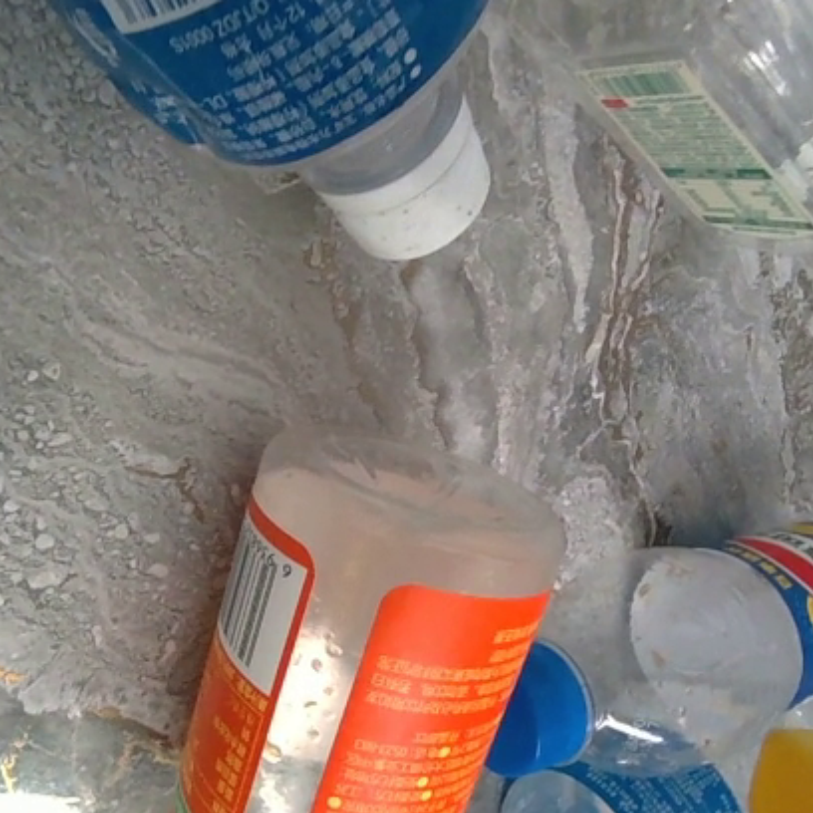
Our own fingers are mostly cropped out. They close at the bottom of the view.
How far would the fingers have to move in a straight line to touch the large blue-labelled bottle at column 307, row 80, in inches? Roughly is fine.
3

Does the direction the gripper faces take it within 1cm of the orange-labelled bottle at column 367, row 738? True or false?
False

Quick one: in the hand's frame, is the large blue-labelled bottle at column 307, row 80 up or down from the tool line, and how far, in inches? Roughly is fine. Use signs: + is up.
3

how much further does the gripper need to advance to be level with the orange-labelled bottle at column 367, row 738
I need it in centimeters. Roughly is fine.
3

